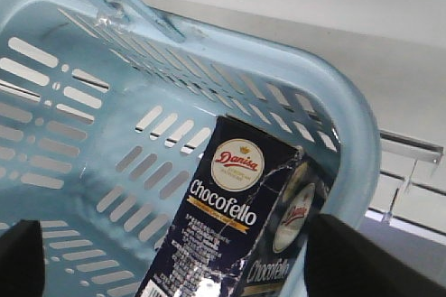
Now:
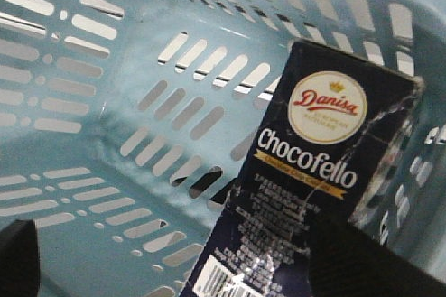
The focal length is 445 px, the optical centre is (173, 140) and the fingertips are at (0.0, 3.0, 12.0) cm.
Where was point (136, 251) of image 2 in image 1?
[101, 295]
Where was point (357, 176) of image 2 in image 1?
[257, 216]
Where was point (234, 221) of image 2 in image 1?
[169, 252]
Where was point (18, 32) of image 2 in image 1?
[16, 97]
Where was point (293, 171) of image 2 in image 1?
[211, 211]
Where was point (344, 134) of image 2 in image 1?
[247, 185]
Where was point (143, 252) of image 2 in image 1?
[106, 296]
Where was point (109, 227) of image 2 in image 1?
[79, 273]
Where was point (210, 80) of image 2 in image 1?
[179, 148]
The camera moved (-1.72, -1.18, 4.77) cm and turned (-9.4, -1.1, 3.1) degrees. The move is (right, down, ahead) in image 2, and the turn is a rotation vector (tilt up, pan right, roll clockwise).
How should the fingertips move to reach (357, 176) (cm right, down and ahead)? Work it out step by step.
Match in image 1: (257, 216)
Lens distortion: small
Corrected for the turn = (257, 216) rotated by (9.4, 1.1, -3.1) degrees = (267, 138)
Shift in x = 267 - 357 = -90 px
Pixels from centre = 267 - 173 = 94 px
Depth = (focal length × move right - pixels from centre × move ahead) / shift = (445 × (-1.72) - 94 × 4.77) / (-90) = (-765.4 - 448.38) / (-90) = -1213.78 / (-90) = 13.5 cm
Right of the camera = (x - centre x) × depth / focal length = (357 - 173) × 13.5 / 445 = 5.6 cm
Down from the camera = (y - centre y) × depth / focal length = (176 - 140) × 13.5 / 445 = 1.1 cm
From the fingertips = (right, down, depth) - fingertips = (5.6, 1.1, 13.5) - (0.0, 3.0, 12.0) = (5.6, -1.9, 1.5) cm
If I closed now, would that point be between the fingertips? no
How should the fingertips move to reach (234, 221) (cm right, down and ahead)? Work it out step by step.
Match in image 1: (169, 252)
Lens distortion: small
Corrected for the turn = (169, 252) rotated by (9.4, 1.1, -3.1) degrees = (182, 177)
Shift in x = 182 - 234 = -52 px
Pixels from centre = 182 - 173 = 9 px
Depth = (focal length × move right - pixels from centre × move ahead) / shift = (445 × (-1.72) - 9 × 4.77) / (-52) = (-765.4 - 42.93) / (-52) = -808.33 / (-52) = 15.5 cm
Right of the camera = (x - centre x) × depth / focal length = (234 - 173) × 15.5 / 445 = 2.1 cm
Down from the camera = (y - centre y) × depth / focal length = (221 - 140) × 15.5 / 445 = 2.8 cm
From the fingertips = (right, down, depth) - fingertips = (2.1, 2.8, 15.5) - (0.0, 3.0, 12.0) = (2.1, -0.2, 3.5) cm
If I closed now, would that point be between the fingertips? no
